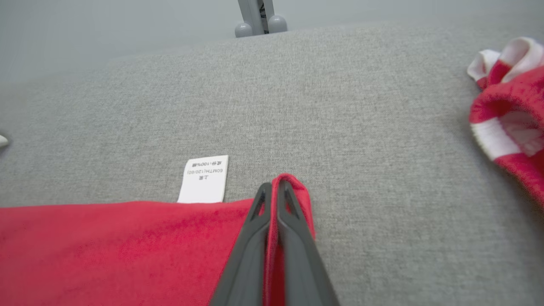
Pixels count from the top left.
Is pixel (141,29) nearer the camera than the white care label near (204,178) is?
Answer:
no
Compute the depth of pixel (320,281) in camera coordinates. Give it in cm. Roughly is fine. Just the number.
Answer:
5
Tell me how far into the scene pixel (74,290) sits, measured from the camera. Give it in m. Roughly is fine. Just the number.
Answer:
0.09
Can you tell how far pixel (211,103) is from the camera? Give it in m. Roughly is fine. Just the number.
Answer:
0.15
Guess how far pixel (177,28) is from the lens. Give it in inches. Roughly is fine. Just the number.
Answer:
18
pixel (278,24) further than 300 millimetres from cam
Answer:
yes
